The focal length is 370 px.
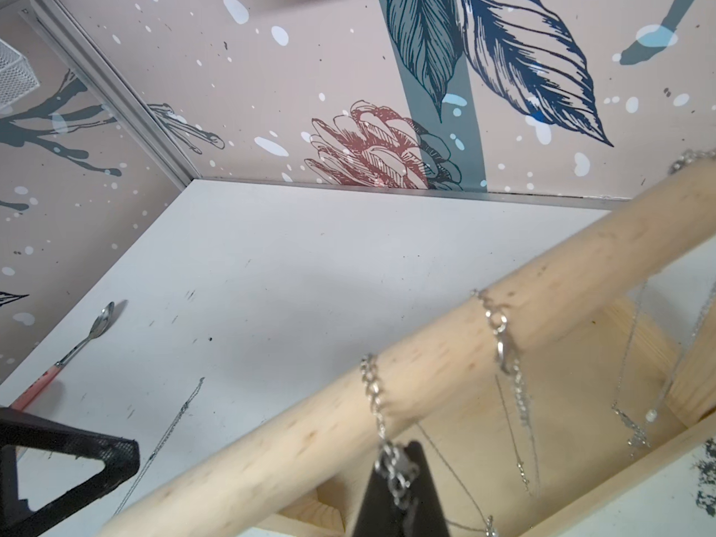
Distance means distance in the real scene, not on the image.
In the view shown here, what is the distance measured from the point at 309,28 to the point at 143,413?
1.513ft

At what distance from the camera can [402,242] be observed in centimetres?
46.3

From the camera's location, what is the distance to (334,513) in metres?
0.306

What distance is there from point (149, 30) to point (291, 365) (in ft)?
1.669

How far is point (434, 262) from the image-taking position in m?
0.424

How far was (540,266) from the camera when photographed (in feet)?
0.300

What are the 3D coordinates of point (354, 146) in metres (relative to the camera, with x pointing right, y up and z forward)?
(-0.002, 0.169, 0.550)

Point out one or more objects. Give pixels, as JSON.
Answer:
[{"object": "necklace", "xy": [372, 391]}, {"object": "thin loose chain", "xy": [171, 426]}]

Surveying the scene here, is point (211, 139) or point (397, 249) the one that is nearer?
point (397, 249)

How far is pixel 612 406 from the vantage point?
10.69 inches

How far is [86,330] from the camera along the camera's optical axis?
61.2 cm

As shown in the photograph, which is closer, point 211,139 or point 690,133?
point 690,133

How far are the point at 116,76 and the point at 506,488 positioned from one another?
818 mm

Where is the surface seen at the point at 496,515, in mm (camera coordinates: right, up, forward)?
(101, -165, 268)

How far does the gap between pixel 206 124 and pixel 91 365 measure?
0.392m

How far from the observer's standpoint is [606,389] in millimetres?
279

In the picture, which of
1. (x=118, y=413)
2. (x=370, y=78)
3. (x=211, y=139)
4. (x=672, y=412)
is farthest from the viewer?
(x=211, y=139)

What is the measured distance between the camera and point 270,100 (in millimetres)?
565
